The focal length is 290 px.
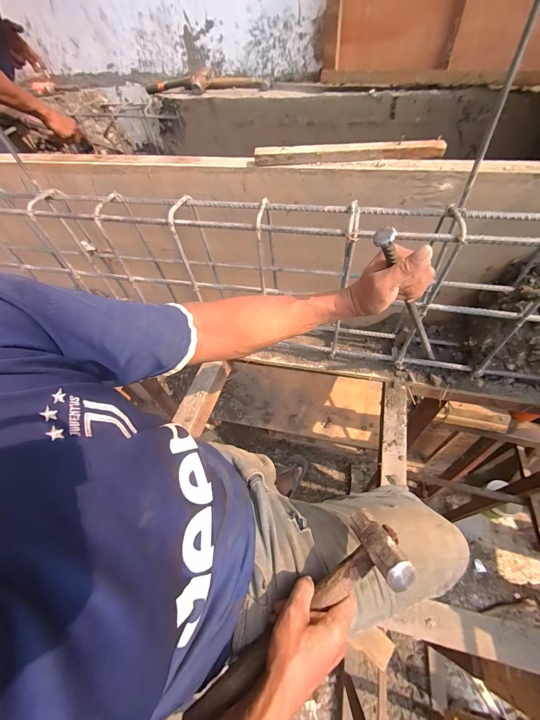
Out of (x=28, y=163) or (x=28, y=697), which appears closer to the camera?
(x=28, y=697)

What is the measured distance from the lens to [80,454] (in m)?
0.22

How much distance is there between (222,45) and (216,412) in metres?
1.76

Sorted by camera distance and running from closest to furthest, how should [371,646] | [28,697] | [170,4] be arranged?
[28,697], [170,4], [371,646]

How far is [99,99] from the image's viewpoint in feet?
3.89

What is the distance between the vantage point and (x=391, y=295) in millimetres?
327

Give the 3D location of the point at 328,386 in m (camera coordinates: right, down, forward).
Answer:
(0.392, 0.158, 1.855)

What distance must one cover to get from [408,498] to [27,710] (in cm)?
54.4

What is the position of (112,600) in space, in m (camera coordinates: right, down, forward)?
(-0.099, 0.153, 0.204)

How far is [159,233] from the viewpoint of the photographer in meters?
0.69

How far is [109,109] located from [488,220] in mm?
1510

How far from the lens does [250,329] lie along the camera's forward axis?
0.38 m

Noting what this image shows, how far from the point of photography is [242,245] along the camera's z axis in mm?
718

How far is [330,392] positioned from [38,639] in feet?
5.77

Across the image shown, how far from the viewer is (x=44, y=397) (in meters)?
0.21

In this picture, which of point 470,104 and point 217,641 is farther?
point 470,104

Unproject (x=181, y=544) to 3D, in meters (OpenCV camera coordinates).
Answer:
(-0.080, 0.170, 0.289)

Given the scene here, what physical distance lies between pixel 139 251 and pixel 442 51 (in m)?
0.96

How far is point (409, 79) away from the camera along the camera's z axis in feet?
2.47

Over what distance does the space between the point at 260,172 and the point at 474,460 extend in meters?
2.41

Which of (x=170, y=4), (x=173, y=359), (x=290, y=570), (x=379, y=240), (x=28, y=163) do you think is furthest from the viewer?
(x=170, y=4)

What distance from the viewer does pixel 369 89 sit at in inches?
31.90

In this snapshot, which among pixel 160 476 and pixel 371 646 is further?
pixel 371 646
